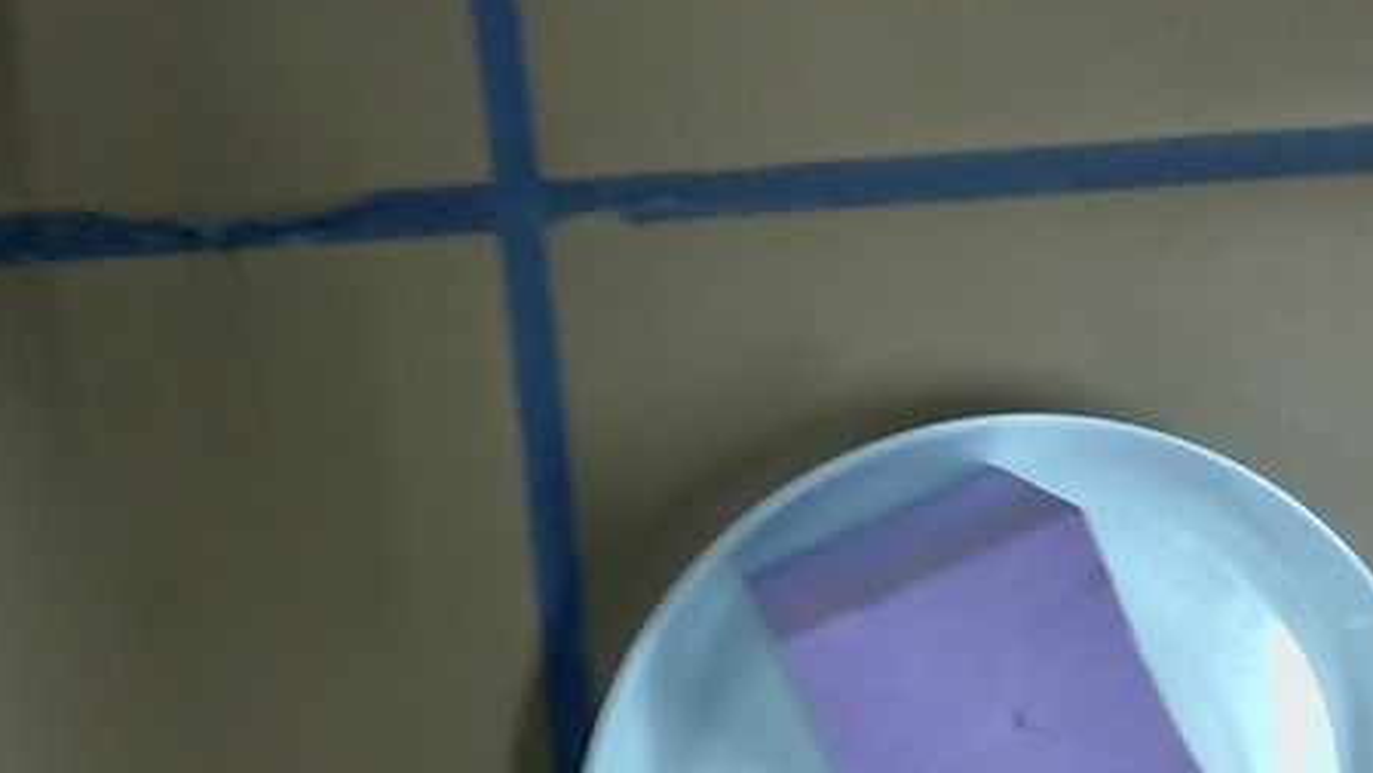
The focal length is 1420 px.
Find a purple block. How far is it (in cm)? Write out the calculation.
Pixel: (982, 700)
Edges: (835, 770), (1130, 628)
Size in the image = sqrt((1130 - 835)^2 + (770 - 628)^2) = 327 px
Real size ≈ 6.2 cm
Distance = focal length * real size / size in the image = 1420 * 6.2 / 327 = 26.9 cm
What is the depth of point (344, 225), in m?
0.29
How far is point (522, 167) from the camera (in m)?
0.29
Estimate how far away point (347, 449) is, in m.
0.29
